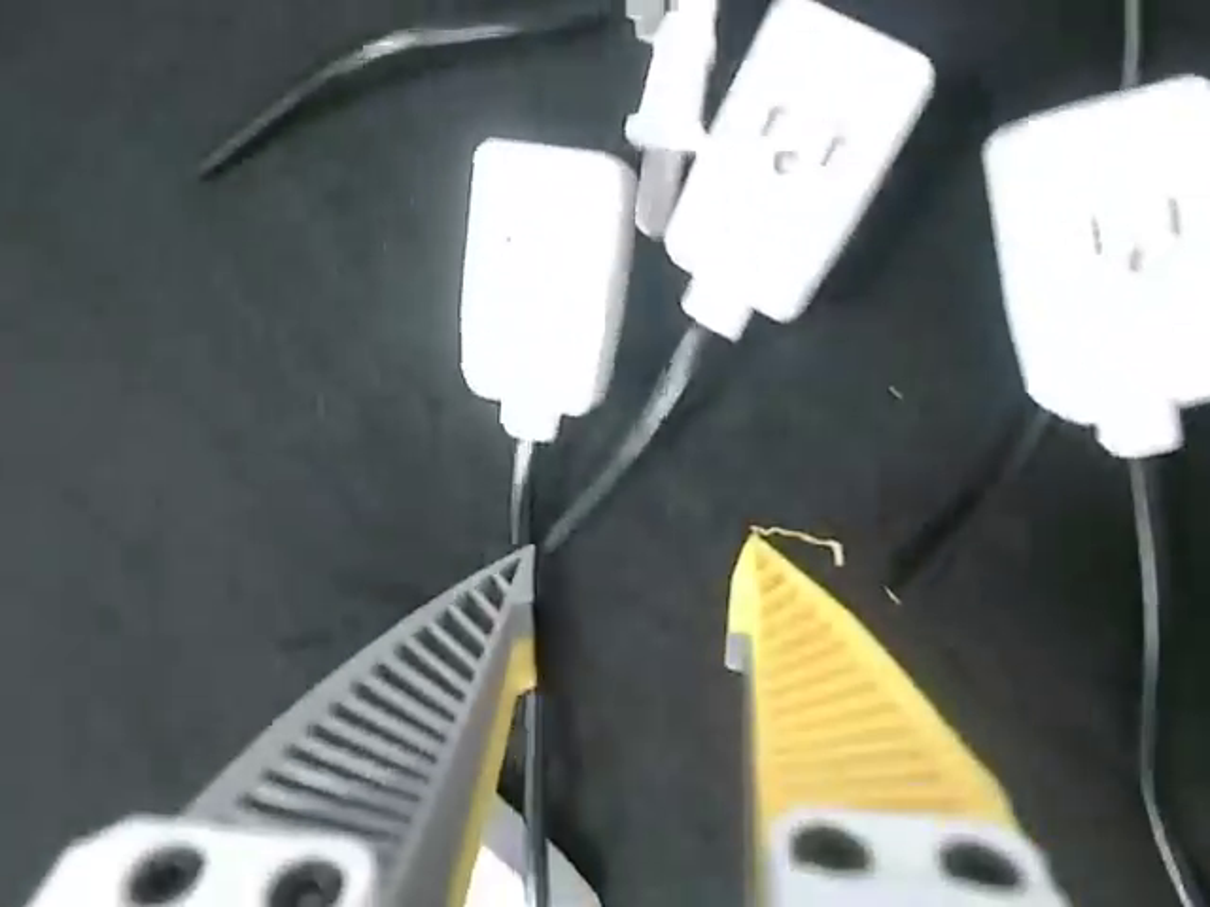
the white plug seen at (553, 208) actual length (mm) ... 58
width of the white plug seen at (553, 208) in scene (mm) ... 33
